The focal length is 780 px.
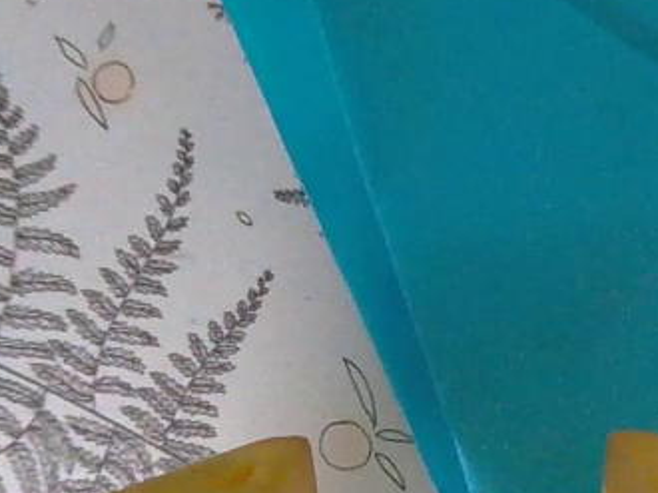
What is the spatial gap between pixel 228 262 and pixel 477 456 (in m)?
0.053

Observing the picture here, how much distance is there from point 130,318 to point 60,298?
0.012 m

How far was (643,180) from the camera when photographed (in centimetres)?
11.1

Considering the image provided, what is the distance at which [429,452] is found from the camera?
0.127m

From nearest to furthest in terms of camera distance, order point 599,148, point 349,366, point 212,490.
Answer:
point 212,490 < point 599,148 < point 349,366

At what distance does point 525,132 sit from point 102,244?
0.075m

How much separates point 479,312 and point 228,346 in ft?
0.153

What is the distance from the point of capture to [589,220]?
109 mm

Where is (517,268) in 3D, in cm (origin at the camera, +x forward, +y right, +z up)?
(10.7, 2.6, -0.3)

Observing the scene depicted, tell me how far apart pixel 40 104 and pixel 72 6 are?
0.018 metres

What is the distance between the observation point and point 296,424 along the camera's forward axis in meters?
0.132

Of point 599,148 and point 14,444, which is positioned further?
point 14,444

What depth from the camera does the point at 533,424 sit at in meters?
0.110

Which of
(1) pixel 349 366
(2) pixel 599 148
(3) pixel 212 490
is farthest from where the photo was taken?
(1) pixel 349 366

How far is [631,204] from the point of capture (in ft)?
0.362

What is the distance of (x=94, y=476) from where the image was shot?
5.40 inches

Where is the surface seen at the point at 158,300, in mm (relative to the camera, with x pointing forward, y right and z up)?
(137, -28, -9)

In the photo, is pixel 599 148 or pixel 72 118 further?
pixel 72 118

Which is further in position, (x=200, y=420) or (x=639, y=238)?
(x=200, y=420)

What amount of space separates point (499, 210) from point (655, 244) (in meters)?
0.027

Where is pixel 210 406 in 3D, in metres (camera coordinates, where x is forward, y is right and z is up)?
(0.135, -0.019, -0.026)

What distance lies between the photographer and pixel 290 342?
13.3 centimetres

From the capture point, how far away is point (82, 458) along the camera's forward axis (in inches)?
5.42
